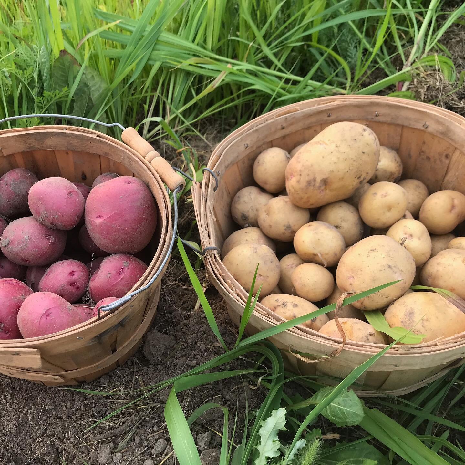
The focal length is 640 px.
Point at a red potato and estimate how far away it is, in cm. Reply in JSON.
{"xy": [121, 215], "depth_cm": 76.9}
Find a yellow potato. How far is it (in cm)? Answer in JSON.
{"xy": [332, 165], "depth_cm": 83.0}
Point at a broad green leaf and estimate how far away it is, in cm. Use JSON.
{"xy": [392, 331], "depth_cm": 72.5}
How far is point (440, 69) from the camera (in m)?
1.10
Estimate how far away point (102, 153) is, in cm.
84.9
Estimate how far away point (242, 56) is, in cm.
109.0
